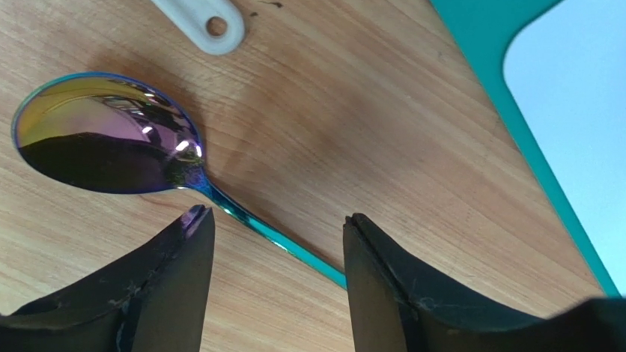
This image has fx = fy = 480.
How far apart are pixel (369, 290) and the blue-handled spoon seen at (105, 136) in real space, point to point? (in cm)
Close to 8.4 centimetres.

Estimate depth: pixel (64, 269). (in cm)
That's 16.6 centimetres.

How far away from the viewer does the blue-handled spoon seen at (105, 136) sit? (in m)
Its depth is about 0.133 metres.

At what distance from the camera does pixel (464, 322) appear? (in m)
Roughly 0.067 metres.

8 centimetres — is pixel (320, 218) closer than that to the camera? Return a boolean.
False

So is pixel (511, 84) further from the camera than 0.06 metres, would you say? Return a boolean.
True

